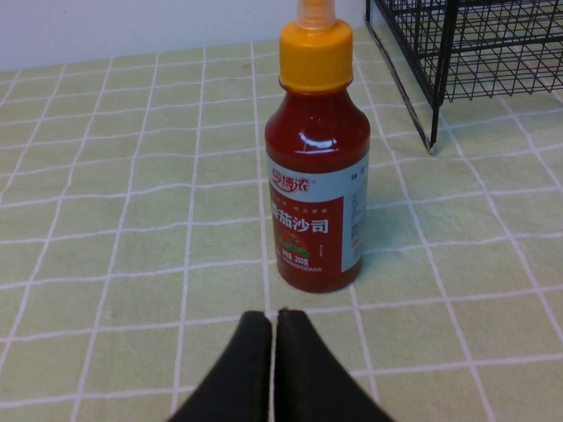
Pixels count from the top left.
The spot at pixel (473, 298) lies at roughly 11.3 inches from the camera.
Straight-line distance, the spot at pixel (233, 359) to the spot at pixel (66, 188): 13.1 inches.
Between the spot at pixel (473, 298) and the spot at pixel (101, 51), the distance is 17.3 inches.
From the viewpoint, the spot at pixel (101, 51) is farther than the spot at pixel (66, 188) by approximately 6.2 inches.
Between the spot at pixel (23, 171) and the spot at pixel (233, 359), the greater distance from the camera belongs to the spot at pixel (23, 171).
